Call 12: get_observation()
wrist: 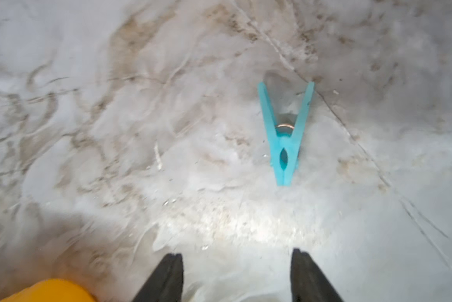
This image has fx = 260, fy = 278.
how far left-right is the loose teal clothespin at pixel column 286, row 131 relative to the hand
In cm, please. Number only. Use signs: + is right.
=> +2.7
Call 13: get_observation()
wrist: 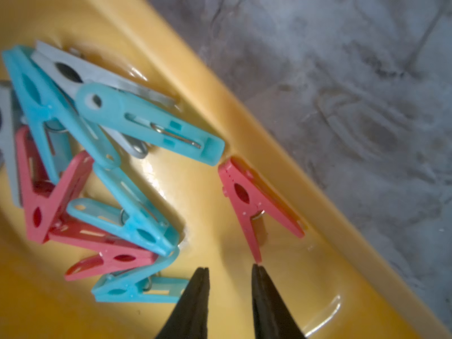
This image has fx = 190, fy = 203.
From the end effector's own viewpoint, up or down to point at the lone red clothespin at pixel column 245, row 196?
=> up
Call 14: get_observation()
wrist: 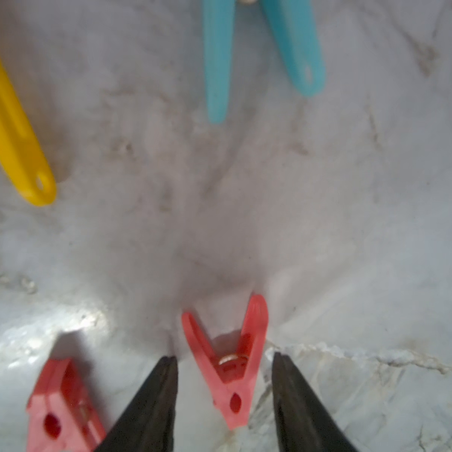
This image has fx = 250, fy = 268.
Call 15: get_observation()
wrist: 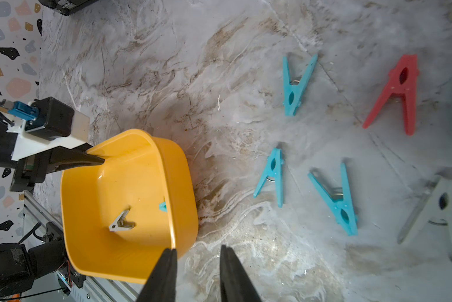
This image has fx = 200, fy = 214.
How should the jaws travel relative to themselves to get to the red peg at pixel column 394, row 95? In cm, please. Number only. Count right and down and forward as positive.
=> [+15.3, -5.2, +9.4]
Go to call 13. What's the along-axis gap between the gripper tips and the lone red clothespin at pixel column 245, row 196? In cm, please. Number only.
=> 2.0
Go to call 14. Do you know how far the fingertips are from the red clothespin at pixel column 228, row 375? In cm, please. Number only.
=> 0.3
